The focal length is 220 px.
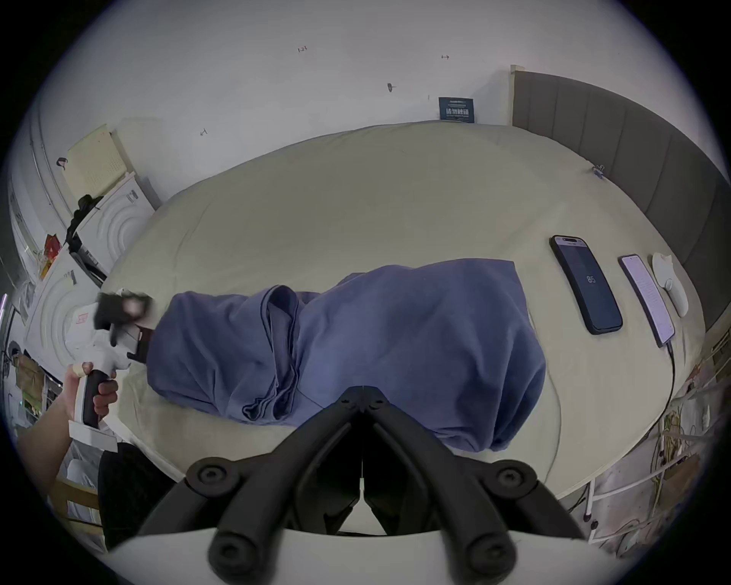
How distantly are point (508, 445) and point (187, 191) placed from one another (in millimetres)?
1497

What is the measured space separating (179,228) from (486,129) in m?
1.11

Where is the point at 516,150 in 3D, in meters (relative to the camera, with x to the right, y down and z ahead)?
(0.409, -0.389, 0.409)

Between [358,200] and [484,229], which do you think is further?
[358,200]

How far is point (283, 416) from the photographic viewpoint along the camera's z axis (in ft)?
0.50

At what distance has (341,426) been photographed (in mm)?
70

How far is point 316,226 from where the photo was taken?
1.030 ft

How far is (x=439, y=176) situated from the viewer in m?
0.35

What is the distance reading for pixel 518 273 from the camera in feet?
0.68

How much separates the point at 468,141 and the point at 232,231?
2.138 ft

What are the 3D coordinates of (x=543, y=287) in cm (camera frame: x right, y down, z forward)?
(20.2, -0.6, 19.2)

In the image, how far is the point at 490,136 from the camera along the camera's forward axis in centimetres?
50.6

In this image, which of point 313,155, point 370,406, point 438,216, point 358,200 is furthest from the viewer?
point 313,155

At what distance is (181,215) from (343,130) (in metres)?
0.80

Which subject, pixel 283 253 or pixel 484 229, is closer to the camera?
pixel 484 229

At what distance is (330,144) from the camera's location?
2.128 feet

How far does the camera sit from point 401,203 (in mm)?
314

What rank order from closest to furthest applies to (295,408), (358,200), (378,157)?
(295,408)
(358,200)
(378,157)

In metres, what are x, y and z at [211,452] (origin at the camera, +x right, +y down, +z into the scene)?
(-0.150, 0.156, 0.137)

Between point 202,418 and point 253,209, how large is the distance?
0.40 meters

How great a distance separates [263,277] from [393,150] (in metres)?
0.46

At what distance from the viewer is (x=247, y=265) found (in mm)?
288

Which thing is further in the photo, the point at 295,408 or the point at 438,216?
the point at 438,216
